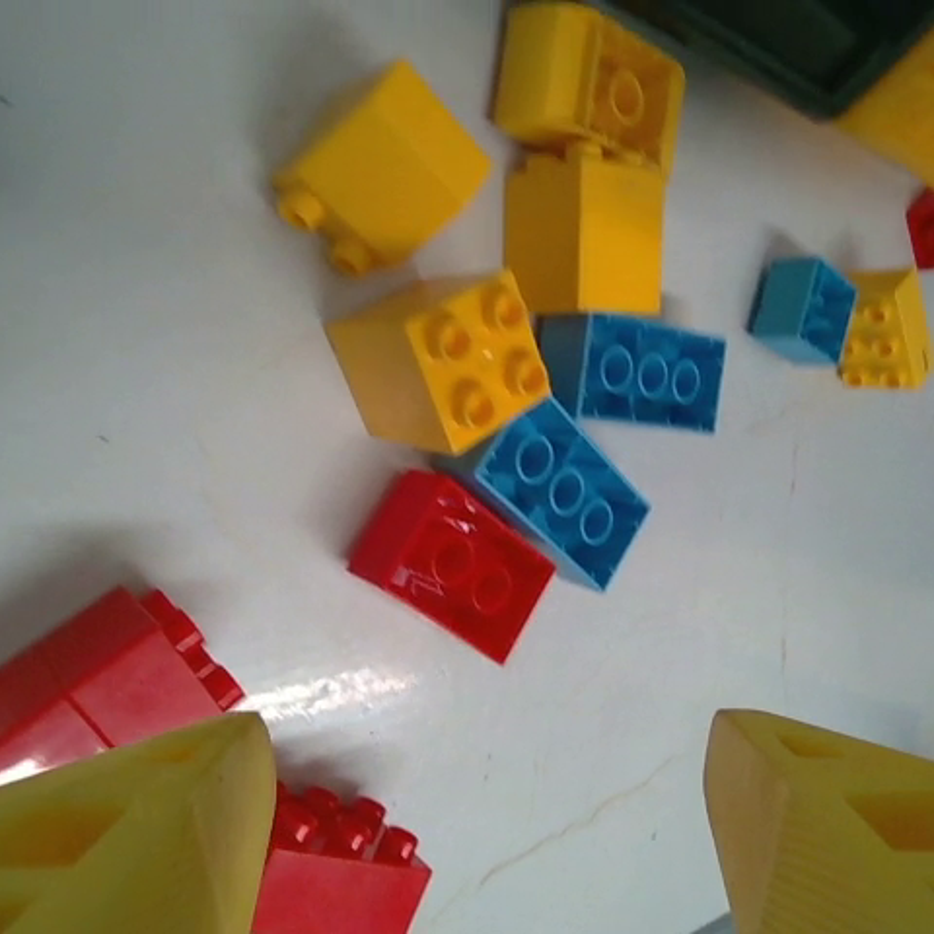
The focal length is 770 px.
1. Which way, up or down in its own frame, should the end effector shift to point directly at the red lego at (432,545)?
down
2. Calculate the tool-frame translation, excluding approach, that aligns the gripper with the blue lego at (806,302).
right 12 cm, then up 1 cm
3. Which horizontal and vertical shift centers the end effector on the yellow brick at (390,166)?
left 2 cm, then up 6 cm
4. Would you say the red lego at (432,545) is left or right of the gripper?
left
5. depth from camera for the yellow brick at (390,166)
approximately 16 cm
